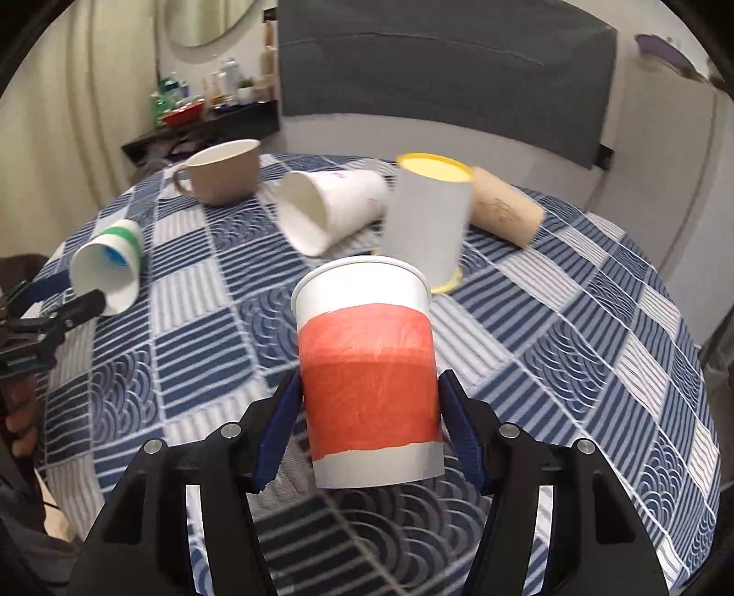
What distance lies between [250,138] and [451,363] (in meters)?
0.98

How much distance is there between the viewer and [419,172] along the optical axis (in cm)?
16.4

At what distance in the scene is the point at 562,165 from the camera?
0.72m

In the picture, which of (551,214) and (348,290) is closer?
(348,290)

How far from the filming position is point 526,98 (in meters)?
0.61

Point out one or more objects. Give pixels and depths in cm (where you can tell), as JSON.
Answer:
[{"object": "red-orange band", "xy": [367, 375]}, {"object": "brown cup", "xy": [504, 211], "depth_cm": 24.6}]

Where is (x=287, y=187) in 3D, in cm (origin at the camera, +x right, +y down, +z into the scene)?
(-6.8, -10.3, 22.3)

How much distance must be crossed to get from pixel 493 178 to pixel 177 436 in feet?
1.14

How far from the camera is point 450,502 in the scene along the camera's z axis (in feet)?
0.38

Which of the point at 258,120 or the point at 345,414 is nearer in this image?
the point at 345,414

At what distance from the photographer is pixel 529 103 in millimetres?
618

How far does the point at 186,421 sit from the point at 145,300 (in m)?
0.14

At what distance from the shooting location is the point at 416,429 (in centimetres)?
9.3

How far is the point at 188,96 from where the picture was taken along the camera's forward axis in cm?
76.5

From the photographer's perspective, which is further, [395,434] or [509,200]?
[509,200]

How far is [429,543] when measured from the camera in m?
0.10

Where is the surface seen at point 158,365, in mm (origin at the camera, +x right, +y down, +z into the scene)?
(-151, 43, 161)

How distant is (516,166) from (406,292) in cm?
96.4
